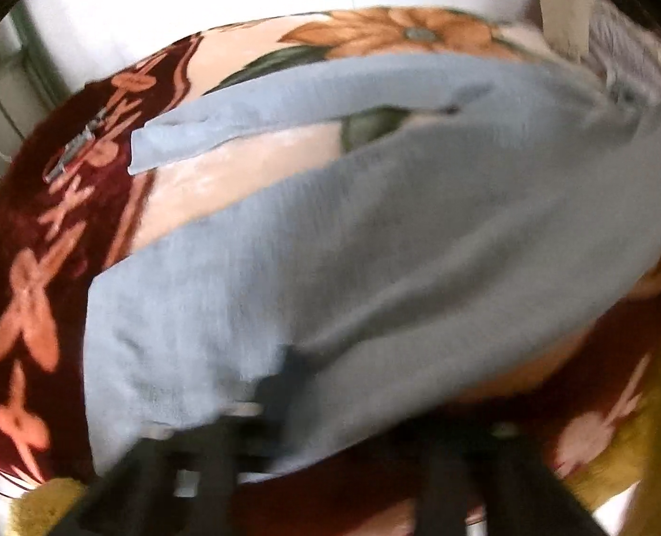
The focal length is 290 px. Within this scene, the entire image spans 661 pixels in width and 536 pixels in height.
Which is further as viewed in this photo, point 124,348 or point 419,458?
point 124,348

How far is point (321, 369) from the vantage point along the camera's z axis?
4.85 inches

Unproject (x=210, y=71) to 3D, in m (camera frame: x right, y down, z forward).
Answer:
(-0.193, -0.324, 0.367)

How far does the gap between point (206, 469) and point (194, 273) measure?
118mm

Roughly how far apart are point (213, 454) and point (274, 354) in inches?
2.72

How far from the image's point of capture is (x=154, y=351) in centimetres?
13.3

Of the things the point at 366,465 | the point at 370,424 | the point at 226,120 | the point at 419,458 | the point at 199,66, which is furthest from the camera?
the point at 199,66

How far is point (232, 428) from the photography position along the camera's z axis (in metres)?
0.074

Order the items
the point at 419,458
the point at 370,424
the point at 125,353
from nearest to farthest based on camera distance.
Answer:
the point at 419,458 < the point at 370,424 < the point at 125,353

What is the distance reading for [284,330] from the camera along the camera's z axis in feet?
0.443

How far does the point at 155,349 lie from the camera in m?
0.133

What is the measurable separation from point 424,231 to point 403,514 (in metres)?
0.151

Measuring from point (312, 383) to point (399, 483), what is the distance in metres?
0.067

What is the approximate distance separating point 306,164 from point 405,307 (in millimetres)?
117

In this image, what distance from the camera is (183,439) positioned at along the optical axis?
6.6cm

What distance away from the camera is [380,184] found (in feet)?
0.545

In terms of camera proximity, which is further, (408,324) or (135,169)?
(135,169)

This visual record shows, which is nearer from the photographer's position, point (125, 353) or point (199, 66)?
point (125, 353)

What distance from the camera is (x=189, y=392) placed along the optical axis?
12.3 cm

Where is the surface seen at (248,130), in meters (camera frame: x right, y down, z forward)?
(-0.069, -0.116, 0.219)

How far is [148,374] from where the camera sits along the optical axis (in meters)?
0.127

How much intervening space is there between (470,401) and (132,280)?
0.202 metres

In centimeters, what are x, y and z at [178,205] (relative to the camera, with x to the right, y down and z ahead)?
(-10.8, -4.6, 18.4)
